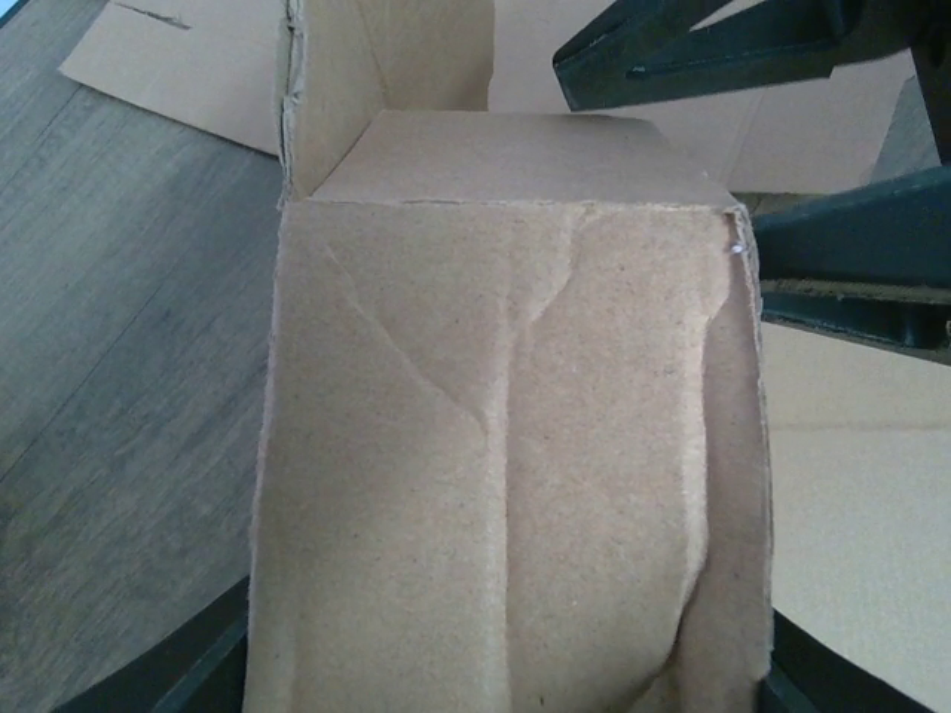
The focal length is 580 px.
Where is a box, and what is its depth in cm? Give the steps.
Pixel: (513, 501)
Opposite edges: (266, 412), (763, 412)
Apparent span = 763 − 266 = 497 px
Physical span ≈ 5.7 cm
Depth = focal length × physical span ÷ apparent span = 580 × 5.7 ÷ 497 = 6.7 cm
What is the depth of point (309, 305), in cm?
7.0
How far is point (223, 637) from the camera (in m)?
0.068
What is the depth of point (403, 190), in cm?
7.7
